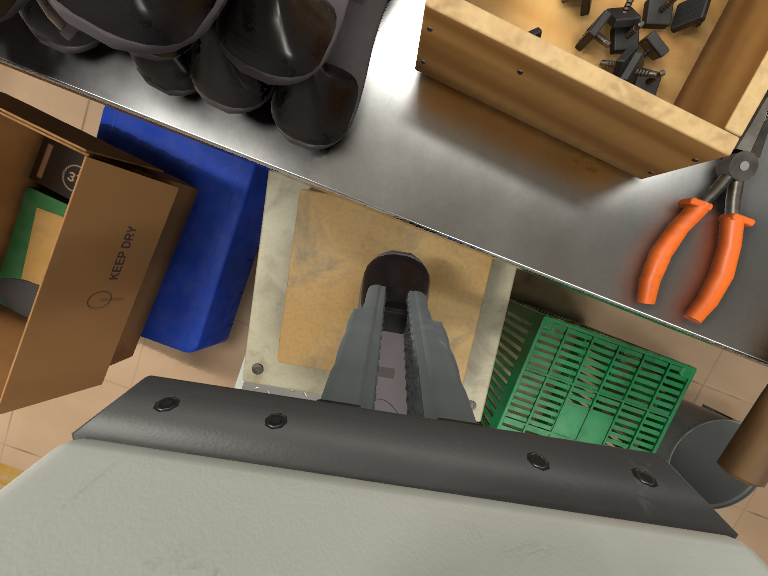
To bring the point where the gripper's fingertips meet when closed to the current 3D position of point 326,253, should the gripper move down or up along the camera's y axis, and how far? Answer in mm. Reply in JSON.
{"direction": "up", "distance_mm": 43}

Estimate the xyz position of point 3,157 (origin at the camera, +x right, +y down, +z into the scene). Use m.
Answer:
(-0.847, -0.291, 0.690)

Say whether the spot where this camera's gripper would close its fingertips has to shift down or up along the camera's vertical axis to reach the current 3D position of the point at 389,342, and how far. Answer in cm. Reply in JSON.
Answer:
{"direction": "down", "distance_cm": 3.2}

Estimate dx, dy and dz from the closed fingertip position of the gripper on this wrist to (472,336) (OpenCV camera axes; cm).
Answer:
(7.7, 3.5, 8.6)

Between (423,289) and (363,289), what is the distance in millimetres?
45

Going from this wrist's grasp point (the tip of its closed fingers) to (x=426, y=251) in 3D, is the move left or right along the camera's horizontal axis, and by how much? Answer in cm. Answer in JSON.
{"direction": "right", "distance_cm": 3.2}

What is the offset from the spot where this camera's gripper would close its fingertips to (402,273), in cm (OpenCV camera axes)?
(0.6, -2.1, 1.0)

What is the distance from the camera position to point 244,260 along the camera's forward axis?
91.5 centimetres

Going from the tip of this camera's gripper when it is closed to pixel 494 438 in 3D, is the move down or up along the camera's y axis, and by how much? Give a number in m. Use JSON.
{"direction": "down", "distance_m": 0.024}

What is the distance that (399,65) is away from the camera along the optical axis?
0.20 m

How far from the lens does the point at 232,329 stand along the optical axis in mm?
1000

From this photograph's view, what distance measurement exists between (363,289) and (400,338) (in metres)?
0.05

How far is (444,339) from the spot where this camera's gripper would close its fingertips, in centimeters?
7.0

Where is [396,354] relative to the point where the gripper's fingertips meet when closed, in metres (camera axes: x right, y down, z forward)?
(0.003, 0.042, 0.040)

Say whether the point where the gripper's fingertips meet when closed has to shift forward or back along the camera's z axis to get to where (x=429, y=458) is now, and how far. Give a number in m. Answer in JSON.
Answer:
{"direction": "back", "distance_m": 0.143}

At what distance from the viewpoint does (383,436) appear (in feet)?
0.23

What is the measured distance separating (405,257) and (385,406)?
0.12 meters

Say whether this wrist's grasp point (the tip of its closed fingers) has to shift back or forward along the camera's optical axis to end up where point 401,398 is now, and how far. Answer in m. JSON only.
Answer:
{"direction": "forward", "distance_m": 0.042}

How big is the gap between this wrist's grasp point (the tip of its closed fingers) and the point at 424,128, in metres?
0.12

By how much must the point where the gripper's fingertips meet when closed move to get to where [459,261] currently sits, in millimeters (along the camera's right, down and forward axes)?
(62, -36, 77)
